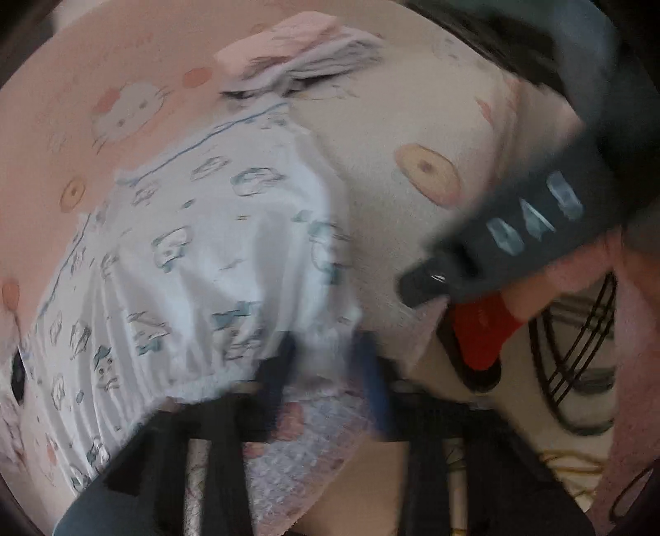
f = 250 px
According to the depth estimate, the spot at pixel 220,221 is nineteen centimetres from the camera.
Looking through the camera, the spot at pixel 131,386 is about fourteen centimetres away.
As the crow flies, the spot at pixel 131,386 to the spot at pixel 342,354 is sixteen centimetres.
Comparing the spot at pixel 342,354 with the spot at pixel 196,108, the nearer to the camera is the spot at pixel 342,354.
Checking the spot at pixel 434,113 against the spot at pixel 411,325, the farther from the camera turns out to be the spot at pixel 434,113.
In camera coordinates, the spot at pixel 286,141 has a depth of twenty-four centimetres.
